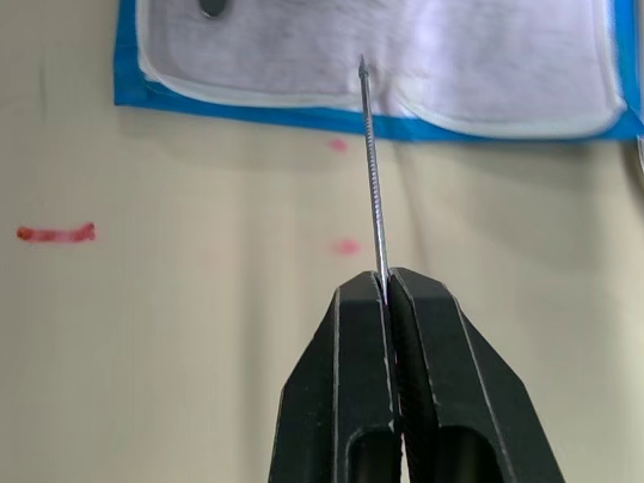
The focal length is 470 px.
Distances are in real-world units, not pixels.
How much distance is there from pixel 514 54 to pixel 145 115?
133mm

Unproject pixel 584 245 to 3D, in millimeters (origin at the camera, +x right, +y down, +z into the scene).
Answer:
(107, 2, 185)

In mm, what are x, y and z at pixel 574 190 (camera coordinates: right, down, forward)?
(103, -21, 186)

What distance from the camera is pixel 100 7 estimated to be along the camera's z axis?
0.490ft

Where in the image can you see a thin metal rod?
[372,175]

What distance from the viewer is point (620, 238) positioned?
19.1 cm

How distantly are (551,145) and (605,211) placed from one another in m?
0.037

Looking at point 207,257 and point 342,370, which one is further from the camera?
point 207,257

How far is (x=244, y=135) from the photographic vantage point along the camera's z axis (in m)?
0.156

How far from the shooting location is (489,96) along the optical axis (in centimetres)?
16.8

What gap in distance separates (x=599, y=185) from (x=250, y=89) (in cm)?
14.6

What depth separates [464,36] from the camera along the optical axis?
0.559 ft

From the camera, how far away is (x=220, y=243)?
153 mm

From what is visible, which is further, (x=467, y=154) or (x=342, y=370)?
(x=467, y=154)

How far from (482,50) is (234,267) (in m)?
0.119

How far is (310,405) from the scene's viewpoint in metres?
0.062

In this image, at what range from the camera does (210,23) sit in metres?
0.153

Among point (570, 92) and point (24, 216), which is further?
point (570, 92)
